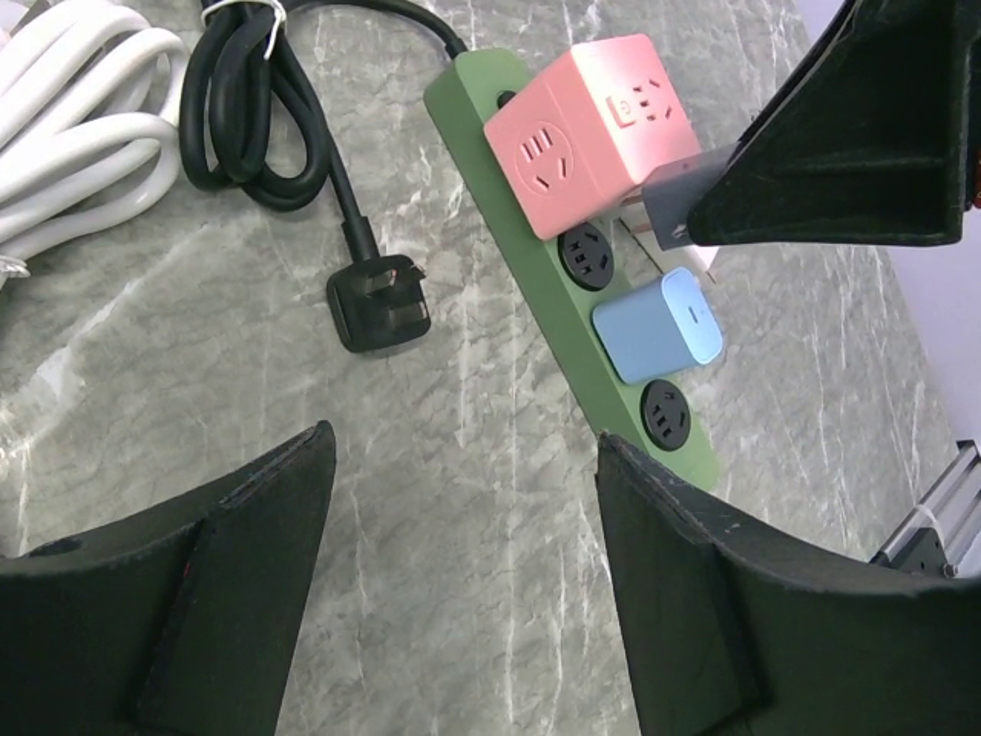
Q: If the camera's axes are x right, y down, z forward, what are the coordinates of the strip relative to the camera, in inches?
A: (4.3, 1.8, 12.3)
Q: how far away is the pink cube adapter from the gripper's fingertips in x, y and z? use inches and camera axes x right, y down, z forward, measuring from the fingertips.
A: (1.8, -4.3, 3.4)
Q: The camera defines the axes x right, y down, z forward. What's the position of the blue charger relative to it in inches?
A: (2.9, -0.8, 10.2)
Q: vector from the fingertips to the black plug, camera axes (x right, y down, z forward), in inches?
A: (-1.4, -1.7, 3.3)
